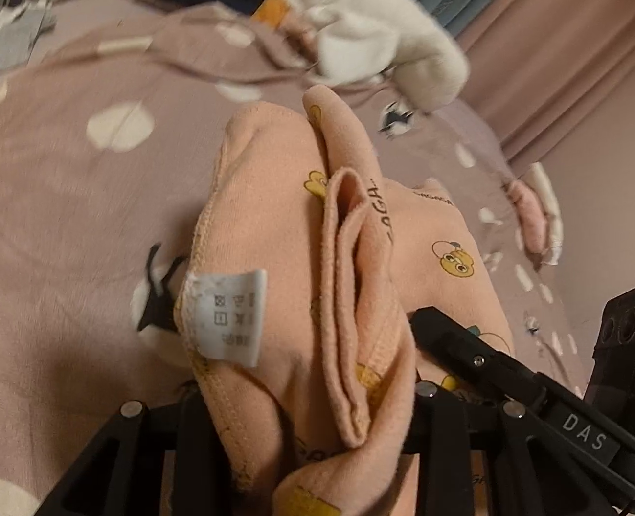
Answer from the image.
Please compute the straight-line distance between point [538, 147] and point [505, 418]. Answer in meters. 1.857 m.
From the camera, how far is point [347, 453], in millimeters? 63 mm.
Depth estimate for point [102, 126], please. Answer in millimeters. 198 mm.
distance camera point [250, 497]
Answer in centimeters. 6.2 cm.
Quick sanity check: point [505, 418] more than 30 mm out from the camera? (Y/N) Y.
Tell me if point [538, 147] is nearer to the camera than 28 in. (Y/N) N.
